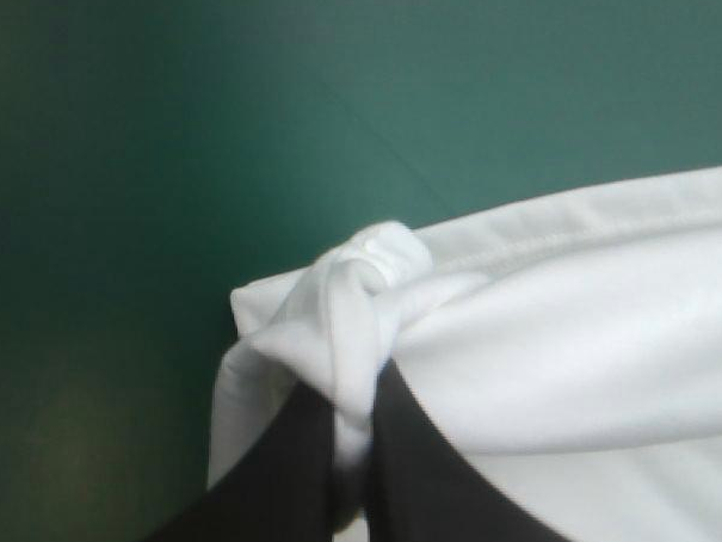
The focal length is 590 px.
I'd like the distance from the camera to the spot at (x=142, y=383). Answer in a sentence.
In this image, the depth of the spot at (x=142, y=383) is roughly 7.8 in.

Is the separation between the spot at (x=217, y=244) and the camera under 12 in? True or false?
true

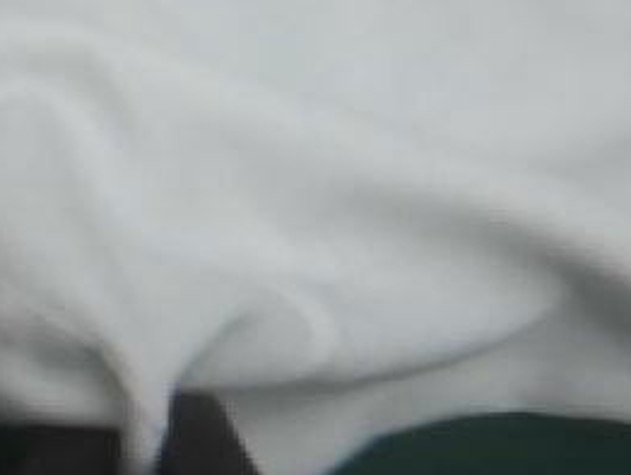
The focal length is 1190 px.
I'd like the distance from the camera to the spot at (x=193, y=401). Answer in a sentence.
In this image, the depth of the spot at (x=193, y=401) is roughly 4.5 in.

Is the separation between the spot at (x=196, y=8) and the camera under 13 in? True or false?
true

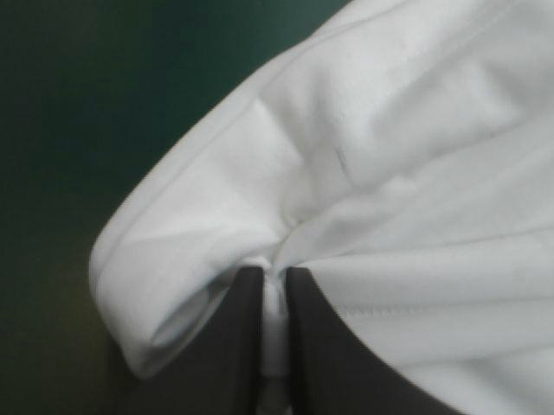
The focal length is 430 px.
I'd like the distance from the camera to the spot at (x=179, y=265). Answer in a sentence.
In this image, the depth of the spot at (x=179, y=265) is roughly 4.6 in.

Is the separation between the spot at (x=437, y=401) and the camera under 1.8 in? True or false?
false

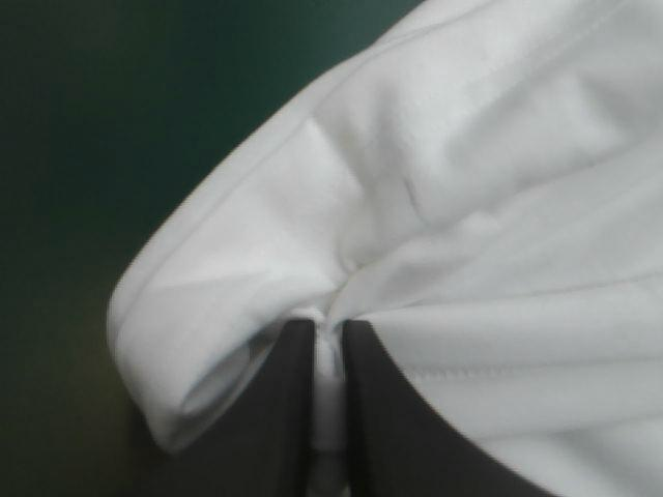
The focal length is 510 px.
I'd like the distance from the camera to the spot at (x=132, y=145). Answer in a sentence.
In this image, the depth of the spot at (x=132, y=145) is roughly 5.2 in.

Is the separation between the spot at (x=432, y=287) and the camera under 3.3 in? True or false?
false

